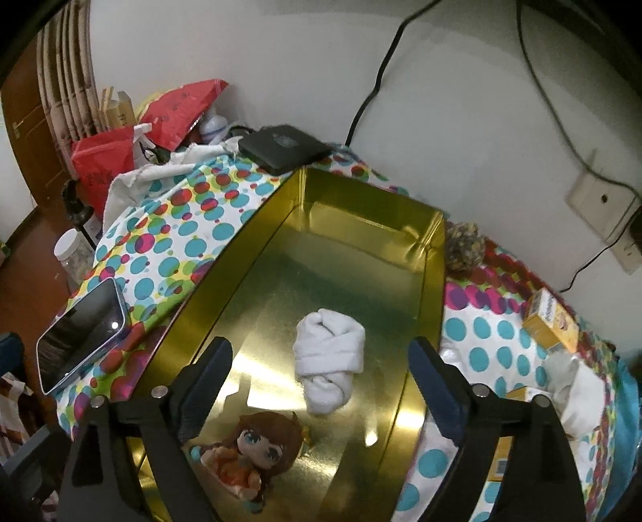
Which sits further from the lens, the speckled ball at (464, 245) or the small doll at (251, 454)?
The speckled ball.
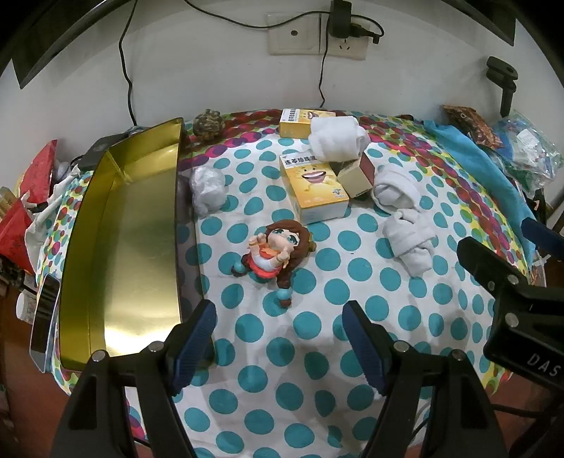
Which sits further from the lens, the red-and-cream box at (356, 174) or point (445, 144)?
Point (445, 144).
